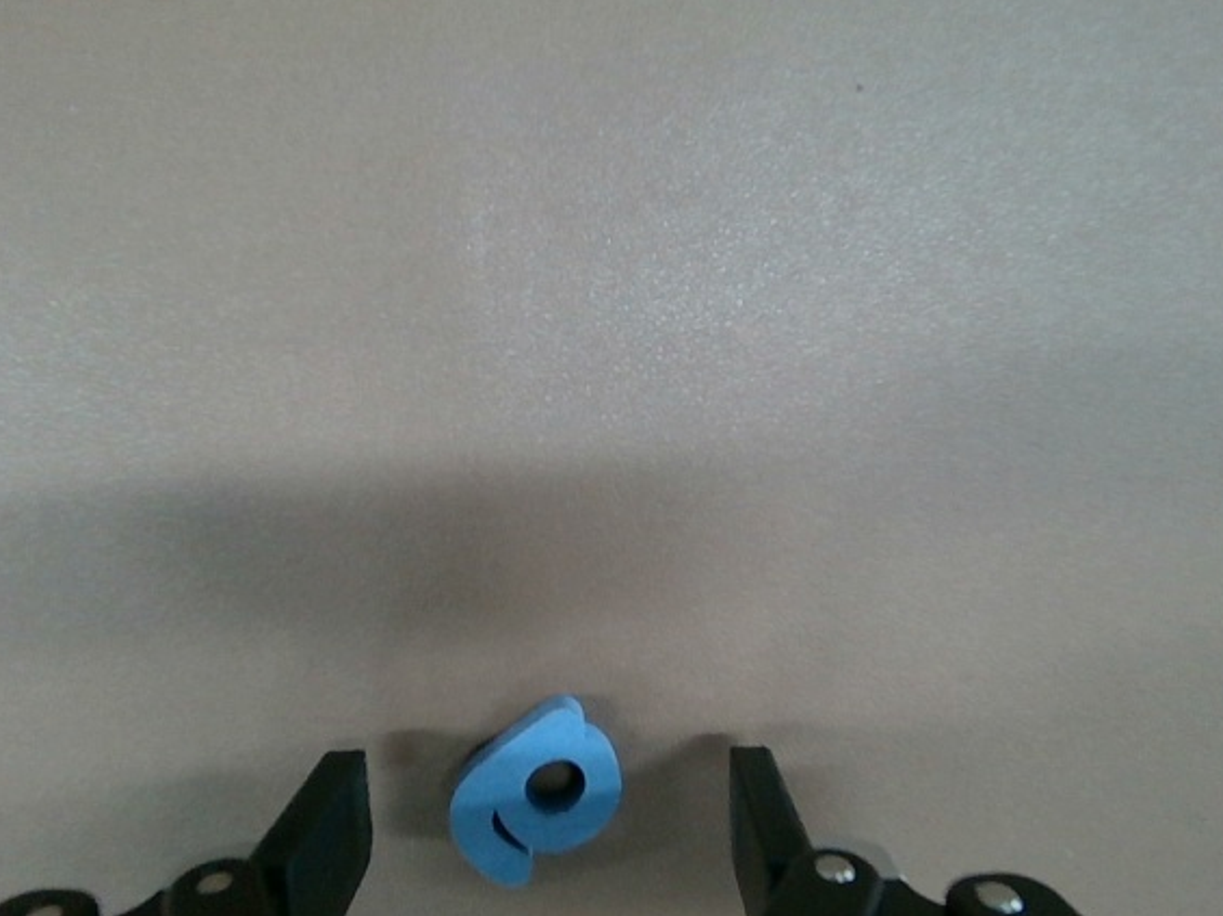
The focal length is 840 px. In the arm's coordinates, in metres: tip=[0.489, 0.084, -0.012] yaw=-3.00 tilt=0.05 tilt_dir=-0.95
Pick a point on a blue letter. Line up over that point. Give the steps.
Blue letter: at (537, 787)
Where the gripper would land: (546, 782)
Gap right in the image ≈ -0.002 m
Gap up in the image ≈ 0.001 m
Image right, in the arm's axes = (cos(yaw), sin(yaw)) = (cos(-3.00), sin(-3.00)) = (-0.990, -0.141)
Image up, in the arm's axes = (-sin(yaw), cos(yaw)) = (0.141, -0.990)
Move = gap right · image right + gap up · image up = -0.002 · (-0.990, -0.141) + 0.001 · (0.141, -0.990) = (0.002, -0.001) m
Target = tip + move = (0.489, 0.084) + (0.002, -0.001) = (0.491, 0.083) m
Length of the move = √(0.002² + (-0.001)²) = 0.002 m
Lined up already (within 0.02 m)? 0.002 < 0.02, so yes
